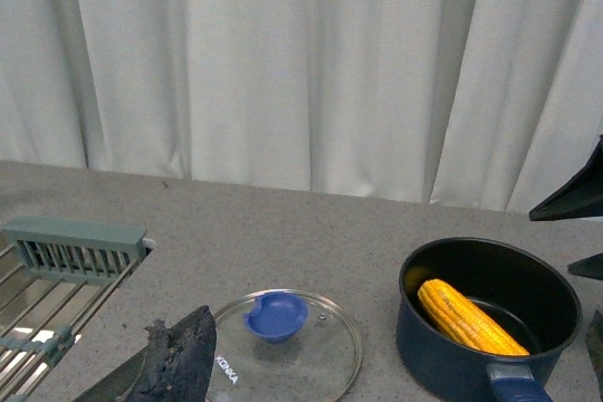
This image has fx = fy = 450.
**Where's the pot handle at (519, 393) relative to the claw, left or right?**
right

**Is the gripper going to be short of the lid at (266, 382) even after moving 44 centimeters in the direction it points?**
no

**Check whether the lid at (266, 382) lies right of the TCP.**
no

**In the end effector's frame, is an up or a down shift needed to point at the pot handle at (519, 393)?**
down

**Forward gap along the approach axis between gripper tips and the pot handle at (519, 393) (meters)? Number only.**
0.142

